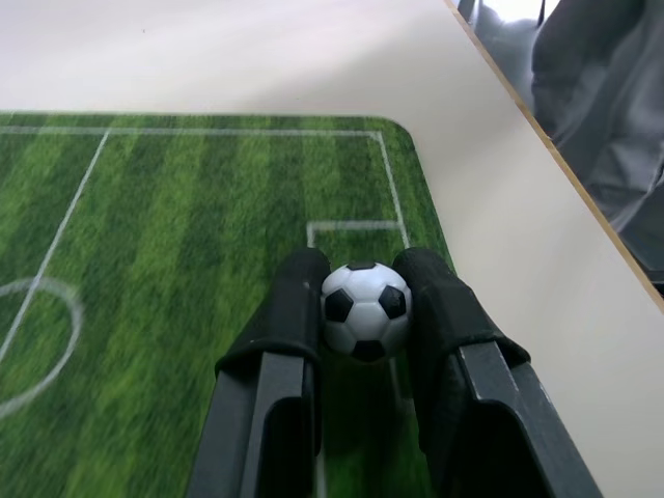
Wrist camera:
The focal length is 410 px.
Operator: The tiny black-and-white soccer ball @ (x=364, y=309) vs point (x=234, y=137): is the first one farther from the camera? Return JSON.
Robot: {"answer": false}
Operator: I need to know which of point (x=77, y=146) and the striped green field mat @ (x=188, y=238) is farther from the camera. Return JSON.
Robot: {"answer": "point (x=77, y=146)"}
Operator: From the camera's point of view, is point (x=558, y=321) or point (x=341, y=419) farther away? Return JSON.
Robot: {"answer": "point (x=558, y=321)"}
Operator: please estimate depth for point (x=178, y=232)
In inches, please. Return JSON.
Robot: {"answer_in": 5}
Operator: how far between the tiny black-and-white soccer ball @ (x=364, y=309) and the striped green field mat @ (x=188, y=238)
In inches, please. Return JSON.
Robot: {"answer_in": 3}
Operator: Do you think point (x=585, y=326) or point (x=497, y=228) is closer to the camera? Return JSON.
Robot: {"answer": "point (x=585, y=326)"}
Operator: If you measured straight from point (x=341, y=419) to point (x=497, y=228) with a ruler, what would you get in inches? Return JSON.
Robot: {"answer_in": 4}
